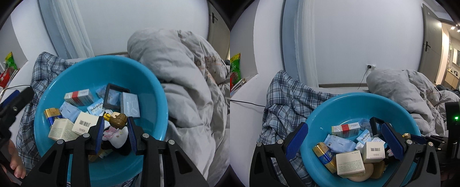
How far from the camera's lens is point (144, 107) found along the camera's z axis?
0.668 ft

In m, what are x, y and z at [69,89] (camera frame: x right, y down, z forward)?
(-0.161, -0.023, 0.289)

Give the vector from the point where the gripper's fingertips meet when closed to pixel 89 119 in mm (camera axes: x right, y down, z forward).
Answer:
(-53, 12, 48)

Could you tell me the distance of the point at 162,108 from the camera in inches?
5.32

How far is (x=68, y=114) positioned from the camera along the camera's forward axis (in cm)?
23.1

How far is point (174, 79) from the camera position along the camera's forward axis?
0.162 m

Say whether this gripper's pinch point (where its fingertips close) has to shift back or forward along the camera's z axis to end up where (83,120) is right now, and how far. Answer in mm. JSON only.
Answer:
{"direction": "forward", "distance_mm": 46}

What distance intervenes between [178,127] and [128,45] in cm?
39.1

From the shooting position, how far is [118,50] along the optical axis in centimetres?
123.1

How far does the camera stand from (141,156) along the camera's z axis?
0.330 ft

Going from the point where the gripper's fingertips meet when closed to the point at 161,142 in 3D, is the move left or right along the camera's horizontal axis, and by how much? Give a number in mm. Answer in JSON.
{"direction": "right", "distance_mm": 44}

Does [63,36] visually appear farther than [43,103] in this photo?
Yes

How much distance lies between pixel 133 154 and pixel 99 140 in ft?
0.290

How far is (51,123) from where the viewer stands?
0.633 ft

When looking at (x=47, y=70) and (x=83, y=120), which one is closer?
(x=83, y=120)

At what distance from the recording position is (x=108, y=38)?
107.5cm

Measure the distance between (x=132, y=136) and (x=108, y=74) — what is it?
0.232 meters

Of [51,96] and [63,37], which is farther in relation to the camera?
[63,37]

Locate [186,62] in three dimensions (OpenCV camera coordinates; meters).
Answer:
(0.180, -0.084, 0.156)

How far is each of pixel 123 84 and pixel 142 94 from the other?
81mm

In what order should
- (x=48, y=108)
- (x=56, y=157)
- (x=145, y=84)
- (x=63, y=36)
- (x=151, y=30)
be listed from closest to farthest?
(x=56, y=157)
(x=145, y=84)
(x=48, y=108)
(x=151, y=30)
(x=63, y=36)

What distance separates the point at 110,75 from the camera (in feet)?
0.929

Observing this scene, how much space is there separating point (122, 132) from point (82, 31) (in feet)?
3.156

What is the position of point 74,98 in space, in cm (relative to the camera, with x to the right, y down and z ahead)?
(-12.2, 0.7, 24.6)

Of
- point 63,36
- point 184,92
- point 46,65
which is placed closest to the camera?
point 184,92

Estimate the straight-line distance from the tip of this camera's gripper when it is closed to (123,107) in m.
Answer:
0.082

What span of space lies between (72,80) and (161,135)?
0.994 ft
